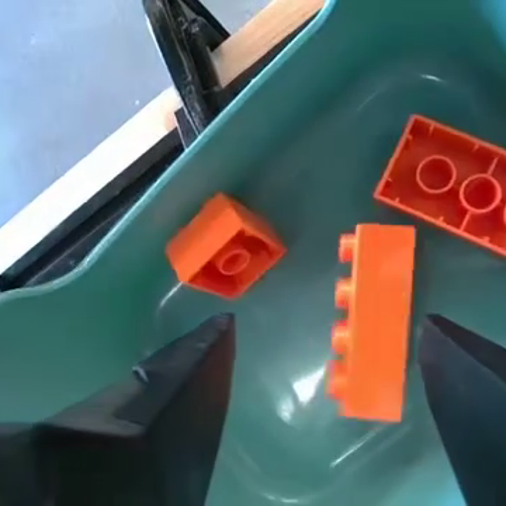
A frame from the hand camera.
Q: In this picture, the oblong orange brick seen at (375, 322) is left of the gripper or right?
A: right
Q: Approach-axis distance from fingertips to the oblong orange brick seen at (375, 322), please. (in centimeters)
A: 4.2
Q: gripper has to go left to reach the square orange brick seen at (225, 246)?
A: yep
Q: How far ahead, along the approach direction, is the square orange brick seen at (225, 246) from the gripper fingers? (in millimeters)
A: 70
